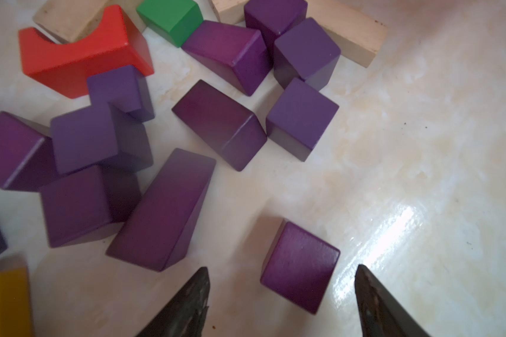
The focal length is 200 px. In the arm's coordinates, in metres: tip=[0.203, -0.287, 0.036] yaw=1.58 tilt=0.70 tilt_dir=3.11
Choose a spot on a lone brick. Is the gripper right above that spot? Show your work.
Lone brick: at (299, 267)
Going straight down, the gripper lands at: (280, 274)
Error right in the picture ≈ 0.008 m
Error up in the picture ≈ 0.003 m
Picture right, in the arm's axes = (cos(yaw), sin(yaw)) = (cos(1.58), sin(1.58)) = (-0.009, 1.000)
Picture up, in the arm's axes = (-sin(yaw), cos(yaw)) = (-1.000, -0.009)
Move = error right × picture right + error up × picture up = 0.008 × (-0.009, 1.000) + 0.003 × (-1.000, -0.009) = (-0.003, 0.008) m
Goal = tip + move = (0.203, -0.287) + (-0.003, 0.008) = (0.200, -0.279) m
Length of the move = √((-0.003)² + 0.008²) = 0.009 m
Lined up (within 0.02 m)? 0.009 < 0.02, so yes
